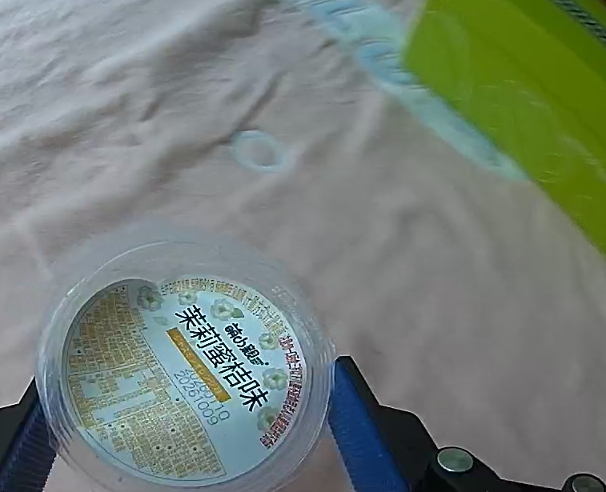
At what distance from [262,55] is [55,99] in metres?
0.12

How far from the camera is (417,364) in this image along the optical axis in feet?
0.66

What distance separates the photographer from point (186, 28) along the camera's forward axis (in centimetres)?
27.1

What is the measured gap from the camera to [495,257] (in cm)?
24.8

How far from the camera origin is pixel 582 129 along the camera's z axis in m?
0.25

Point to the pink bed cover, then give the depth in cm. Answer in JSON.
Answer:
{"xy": [5, 114], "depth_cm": 20.2}

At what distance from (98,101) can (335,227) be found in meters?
0.13

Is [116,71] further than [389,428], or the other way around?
[116,71]

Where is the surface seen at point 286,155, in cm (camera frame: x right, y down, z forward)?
(-0.7, -4.4, 23.9)

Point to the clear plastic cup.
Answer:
(185,378)

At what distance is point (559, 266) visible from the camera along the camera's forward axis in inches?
10.28

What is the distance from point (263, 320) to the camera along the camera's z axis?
12.1cm

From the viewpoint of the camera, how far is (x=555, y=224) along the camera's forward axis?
0.921 ft

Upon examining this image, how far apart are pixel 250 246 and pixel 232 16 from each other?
0.563 feet

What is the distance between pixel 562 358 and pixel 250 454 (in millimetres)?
194

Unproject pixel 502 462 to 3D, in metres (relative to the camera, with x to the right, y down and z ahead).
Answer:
(0.090, 0.091, 0.187)

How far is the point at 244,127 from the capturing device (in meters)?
0.24

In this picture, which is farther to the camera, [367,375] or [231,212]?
[231,212]

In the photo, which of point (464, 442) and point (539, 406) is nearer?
point (464, 442)
